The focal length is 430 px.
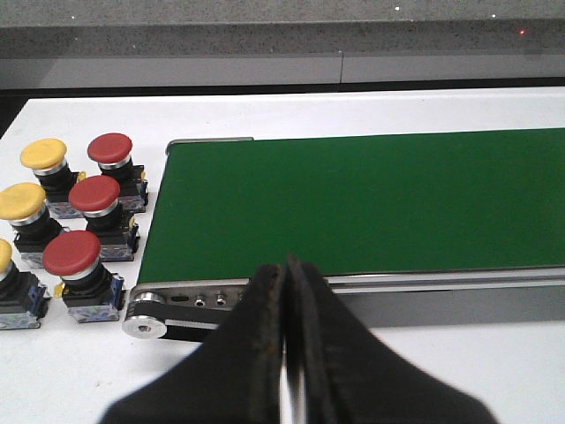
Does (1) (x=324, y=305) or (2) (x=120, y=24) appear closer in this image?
(1) (x=324, y=305)

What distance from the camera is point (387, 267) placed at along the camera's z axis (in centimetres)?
29.5

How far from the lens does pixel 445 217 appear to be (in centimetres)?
32.5

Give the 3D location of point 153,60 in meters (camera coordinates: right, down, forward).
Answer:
(-0.165, -0.167, 0.551)

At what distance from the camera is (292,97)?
0.574 metres

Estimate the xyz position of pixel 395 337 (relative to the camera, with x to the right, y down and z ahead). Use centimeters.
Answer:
(8.6, 11.1, 33.4)

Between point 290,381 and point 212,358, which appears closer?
point 212,358

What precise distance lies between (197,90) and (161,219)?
301mm

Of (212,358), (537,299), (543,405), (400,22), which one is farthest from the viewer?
(400,22)

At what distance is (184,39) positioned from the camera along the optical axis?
1.729 feet

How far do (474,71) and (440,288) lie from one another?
37.9cm

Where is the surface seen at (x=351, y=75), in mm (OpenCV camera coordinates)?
(91, -154, 573)

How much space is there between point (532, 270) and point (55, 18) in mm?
560

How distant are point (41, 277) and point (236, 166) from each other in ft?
0.635

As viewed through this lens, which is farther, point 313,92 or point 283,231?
point 313,92

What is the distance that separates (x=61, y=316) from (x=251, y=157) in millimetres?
201

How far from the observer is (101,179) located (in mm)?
354

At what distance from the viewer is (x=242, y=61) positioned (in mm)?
552

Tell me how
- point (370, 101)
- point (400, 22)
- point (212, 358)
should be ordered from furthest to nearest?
point (370, 101) > point (400, 22) > point (212, 358)

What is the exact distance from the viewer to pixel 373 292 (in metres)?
0.305

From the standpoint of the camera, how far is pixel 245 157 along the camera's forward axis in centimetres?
38.1

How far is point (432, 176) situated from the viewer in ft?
1.177

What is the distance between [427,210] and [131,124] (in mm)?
372
